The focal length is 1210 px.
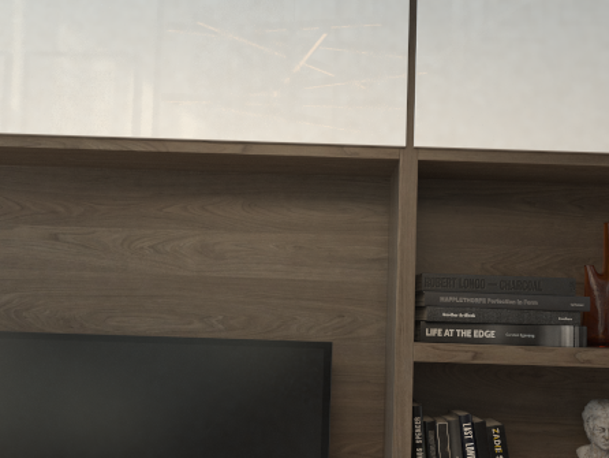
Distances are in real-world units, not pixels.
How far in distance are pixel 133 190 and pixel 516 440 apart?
39.6 inches

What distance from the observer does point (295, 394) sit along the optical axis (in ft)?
8.29

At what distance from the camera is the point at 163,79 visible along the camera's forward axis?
2.38 metres

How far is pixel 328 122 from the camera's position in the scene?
7.77ft

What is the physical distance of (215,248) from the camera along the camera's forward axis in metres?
2.69

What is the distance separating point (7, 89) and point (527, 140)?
1.03m

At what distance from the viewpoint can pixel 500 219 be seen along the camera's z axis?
2.69m

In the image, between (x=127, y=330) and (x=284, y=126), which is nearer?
(x=284, y=126)

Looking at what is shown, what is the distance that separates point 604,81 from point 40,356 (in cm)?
128

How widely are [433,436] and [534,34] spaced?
82 centimetres

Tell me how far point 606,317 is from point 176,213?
3.13 feet

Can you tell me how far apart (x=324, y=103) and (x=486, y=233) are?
0.54 meters

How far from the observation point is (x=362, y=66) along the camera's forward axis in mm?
2378

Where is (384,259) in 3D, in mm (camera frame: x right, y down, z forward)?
(177, 66, 2681)

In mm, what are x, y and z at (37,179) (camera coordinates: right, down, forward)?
(-594, -110, 2701)

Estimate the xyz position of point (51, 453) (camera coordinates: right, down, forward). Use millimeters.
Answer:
(-523, 462, 2520)

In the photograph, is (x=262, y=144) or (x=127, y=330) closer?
(x=262, y=144)

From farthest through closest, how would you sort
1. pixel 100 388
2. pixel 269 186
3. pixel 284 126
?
1. pixel 269 186
2. pixel 100 388
3. pixel 284 126

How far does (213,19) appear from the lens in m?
2.39

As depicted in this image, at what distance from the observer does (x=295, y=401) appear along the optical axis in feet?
8.29

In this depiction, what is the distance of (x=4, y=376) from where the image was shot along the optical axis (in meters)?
2.53

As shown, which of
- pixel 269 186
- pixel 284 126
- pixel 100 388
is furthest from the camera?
pixel 269 186

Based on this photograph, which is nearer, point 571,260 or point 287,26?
point 287,26
